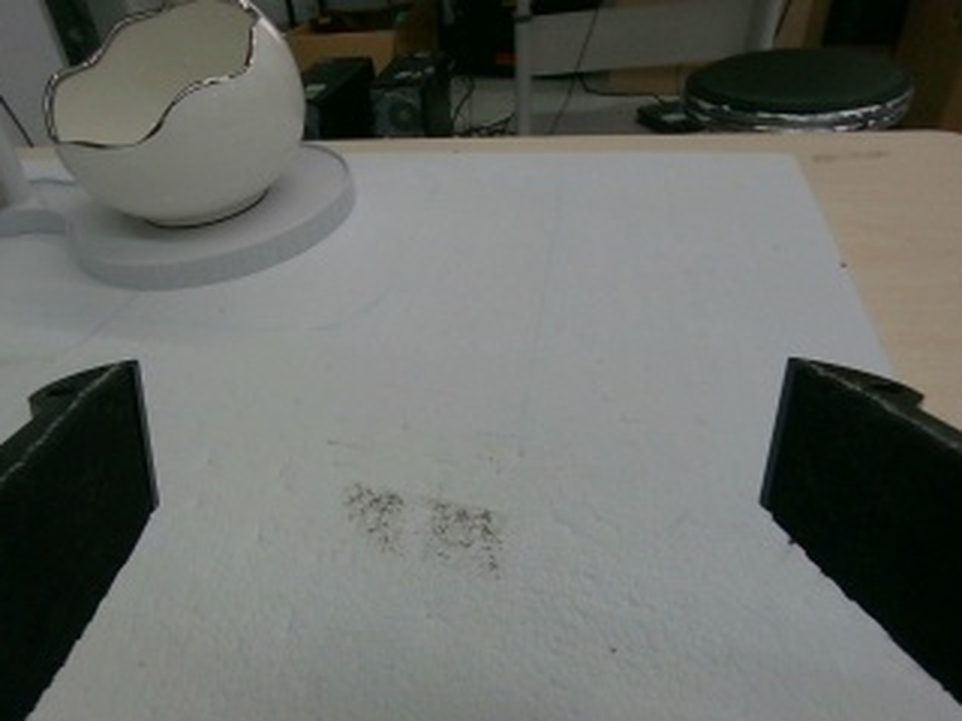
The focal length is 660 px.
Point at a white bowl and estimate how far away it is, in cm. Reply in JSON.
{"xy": [178, 109], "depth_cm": 29.4}
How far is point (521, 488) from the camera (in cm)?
20.5
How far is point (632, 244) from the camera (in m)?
0.312
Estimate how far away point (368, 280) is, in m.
0.315
